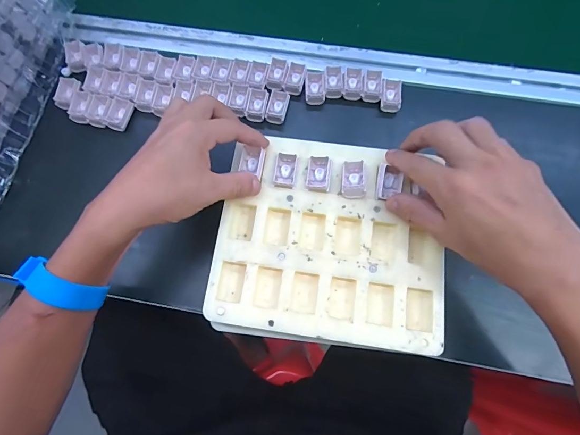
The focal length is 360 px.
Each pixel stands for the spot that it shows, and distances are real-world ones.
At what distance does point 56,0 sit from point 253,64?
24.7 centimetres

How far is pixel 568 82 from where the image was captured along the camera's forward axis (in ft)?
1.418

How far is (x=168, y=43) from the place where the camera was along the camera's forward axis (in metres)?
0.439

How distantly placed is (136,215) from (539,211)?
28.2 cm

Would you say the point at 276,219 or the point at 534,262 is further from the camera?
the point at 276,219

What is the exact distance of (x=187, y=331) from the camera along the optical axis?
1.586 feet

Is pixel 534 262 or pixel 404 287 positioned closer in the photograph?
pixel 534 262

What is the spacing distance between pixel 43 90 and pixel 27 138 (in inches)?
2.56

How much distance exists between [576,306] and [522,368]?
14.0 centimetres

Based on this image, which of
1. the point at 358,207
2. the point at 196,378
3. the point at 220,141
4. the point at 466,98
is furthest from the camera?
the point at 196,378

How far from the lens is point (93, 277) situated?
0.262m

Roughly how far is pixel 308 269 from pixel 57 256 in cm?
19.5

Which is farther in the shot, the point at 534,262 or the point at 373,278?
the point at 373,278

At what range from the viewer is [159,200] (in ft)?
0.867

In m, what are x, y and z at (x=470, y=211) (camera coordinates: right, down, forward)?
(0.126, -0.004, 0.258)

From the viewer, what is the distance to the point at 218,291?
308mm

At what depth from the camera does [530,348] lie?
341 millimetres

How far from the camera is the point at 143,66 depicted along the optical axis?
0.418 meters

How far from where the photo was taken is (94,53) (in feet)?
1.383

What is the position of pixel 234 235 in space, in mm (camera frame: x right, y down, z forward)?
(-52, 17, 326)

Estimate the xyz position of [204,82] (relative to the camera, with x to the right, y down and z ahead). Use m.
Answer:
(-0.100, -0.157, 0.411)

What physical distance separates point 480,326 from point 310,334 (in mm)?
191

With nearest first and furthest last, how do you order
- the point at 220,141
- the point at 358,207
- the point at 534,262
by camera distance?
1. the point at 534,262
2. the point at 220,141
3. the point at 358,207
